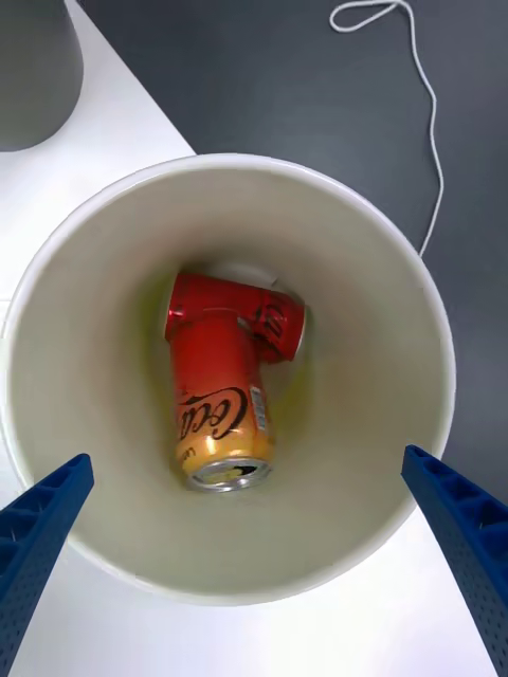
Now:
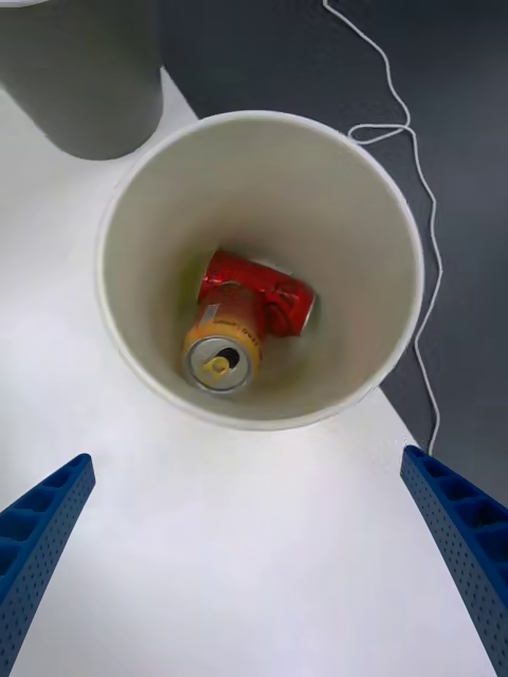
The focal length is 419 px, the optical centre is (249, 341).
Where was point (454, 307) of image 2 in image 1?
[466, 270]
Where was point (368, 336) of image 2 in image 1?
[377, 413]
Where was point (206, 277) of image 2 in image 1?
[172, 310]
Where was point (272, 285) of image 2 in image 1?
[253, 309]
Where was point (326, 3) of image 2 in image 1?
out of view
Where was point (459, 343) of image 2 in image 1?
[472, 312]
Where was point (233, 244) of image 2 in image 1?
[199, 259]
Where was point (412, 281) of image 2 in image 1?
[436, 381]
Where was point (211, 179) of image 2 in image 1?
[151, 228]
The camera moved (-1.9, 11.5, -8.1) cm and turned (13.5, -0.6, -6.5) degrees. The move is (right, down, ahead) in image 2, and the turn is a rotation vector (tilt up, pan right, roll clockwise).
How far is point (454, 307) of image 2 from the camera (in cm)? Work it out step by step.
In image 1: (466, 270)
Lens distortion: small
Corrected for the turn = (466, 270) rotated by (-13.5, 0.6, 6.5) degrees = (472, 394)
Shift in y = 394 - 307 = 87 px
Pixels from centre = 394 - 341 = 53 px
Depth = (focal length × move down - pixels from centre × move ahead) / shift = (419 × 11.5 - 53 × (-8.1)) / 87 = (4818.5 - (-429.3)) / 87 = 5247.8 / 87 = 60.3 cm
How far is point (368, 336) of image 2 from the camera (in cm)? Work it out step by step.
In image 1: (377, 413)
Lens distortion: small
Corrected for the turn = (377, 413) rotated by (-13.5, 0.6, 6.5) degrees = (376, 537)
Shift in y = 537 - 336 = 201 px
Pixels from centre = 537 - 341 = 196 px
Depth = (focal length × move down - pixels from centre × move ahead) / shift = (419 × 11.5 - 196 × (-8.1)) / 201 = (4818.5 - (-1587.6)) / 201 = 6406.1 / 201 = 31.9 cm
